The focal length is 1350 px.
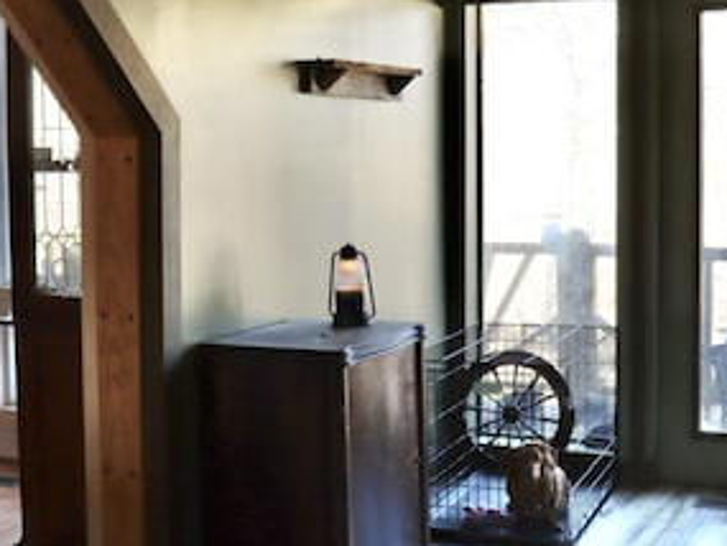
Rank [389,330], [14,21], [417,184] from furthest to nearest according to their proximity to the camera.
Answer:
[417,184] → [389,330] → [14,21]

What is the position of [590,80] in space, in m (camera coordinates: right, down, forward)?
(1.00, -0.84, 5.87)

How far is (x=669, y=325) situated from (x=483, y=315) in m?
0.85

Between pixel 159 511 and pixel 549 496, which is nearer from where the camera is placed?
pixel 159 511

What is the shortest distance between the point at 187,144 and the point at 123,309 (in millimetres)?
534

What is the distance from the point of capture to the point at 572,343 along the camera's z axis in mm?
5931

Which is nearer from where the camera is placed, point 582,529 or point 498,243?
point 582,529

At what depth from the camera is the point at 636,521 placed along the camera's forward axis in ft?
17.2

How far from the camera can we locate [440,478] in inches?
225

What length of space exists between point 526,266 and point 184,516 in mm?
2464

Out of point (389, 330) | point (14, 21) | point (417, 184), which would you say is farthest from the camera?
point (417, 184)

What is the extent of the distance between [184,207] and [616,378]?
2.54 meters

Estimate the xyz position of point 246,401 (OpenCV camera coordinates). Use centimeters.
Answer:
(-35, 39, 408)

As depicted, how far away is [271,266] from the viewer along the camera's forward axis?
4.57 metres

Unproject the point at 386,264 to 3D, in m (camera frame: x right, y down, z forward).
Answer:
(0.09, -0.04, 5.46)

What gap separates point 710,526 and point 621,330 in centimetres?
102

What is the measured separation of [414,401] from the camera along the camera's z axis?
448 centimetres

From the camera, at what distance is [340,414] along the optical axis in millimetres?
3969

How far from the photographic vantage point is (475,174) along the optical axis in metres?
6.10

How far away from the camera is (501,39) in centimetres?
604

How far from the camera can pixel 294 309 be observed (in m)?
4.69

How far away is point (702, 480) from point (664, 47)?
6.11ft

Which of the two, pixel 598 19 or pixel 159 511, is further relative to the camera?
pixel 598 19
